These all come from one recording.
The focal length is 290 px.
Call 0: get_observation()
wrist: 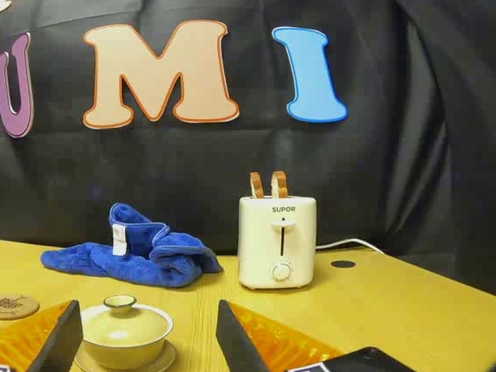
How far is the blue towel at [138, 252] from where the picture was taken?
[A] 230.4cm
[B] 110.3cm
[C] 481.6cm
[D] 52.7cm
D
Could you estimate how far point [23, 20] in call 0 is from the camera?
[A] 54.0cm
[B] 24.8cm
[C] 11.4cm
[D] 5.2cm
A
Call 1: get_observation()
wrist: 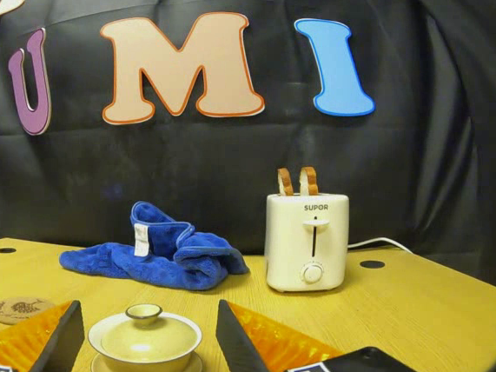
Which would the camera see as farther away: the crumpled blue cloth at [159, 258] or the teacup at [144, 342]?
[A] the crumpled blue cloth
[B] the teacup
A
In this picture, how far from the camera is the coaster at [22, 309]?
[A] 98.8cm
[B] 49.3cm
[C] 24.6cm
C
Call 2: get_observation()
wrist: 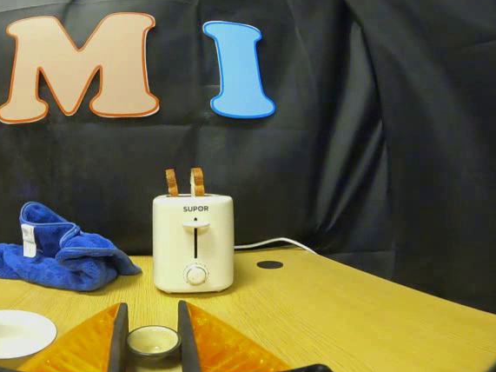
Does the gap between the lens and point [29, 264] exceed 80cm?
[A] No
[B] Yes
A
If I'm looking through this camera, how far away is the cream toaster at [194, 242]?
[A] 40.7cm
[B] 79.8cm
A
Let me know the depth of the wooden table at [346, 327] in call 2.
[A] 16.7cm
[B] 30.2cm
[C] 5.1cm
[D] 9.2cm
B
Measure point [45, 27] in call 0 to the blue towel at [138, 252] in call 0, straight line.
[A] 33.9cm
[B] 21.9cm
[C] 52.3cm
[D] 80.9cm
D
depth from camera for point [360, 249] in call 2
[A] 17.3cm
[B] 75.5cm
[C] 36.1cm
B
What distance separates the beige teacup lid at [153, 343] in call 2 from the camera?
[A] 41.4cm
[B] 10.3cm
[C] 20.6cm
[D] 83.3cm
B
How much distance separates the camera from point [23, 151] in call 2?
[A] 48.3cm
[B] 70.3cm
A
